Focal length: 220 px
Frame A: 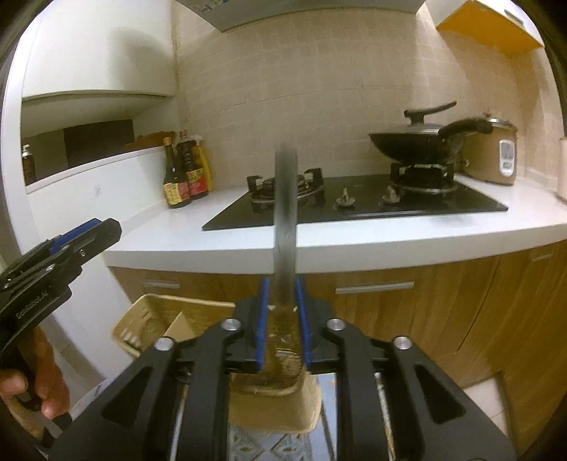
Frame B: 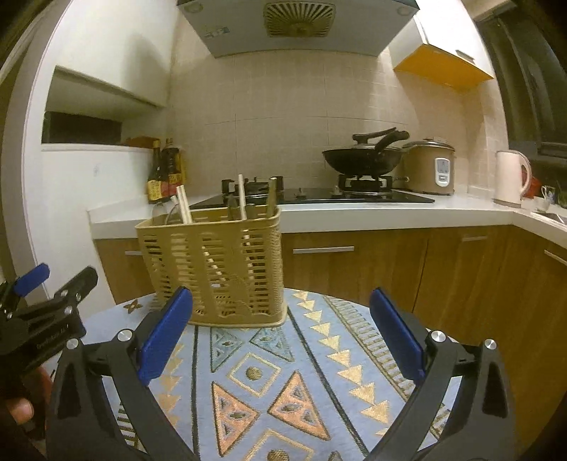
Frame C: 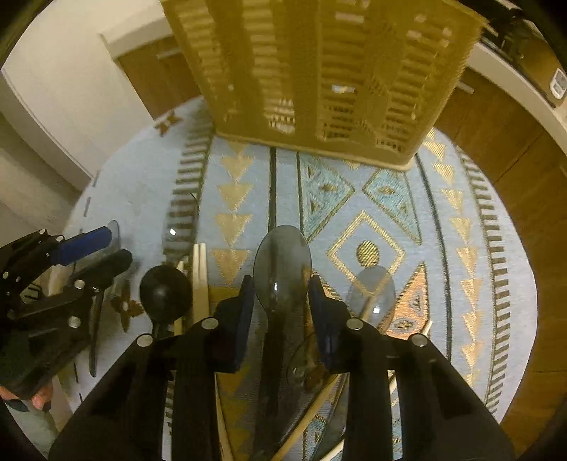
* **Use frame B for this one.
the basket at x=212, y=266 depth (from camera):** 9.6 in
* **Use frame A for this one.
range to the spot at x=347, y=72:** 26.4 in
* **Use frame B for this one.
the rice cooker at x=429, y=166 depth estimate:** 30.0 in
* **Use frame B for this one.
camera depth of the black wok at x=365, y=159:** 25.9 in
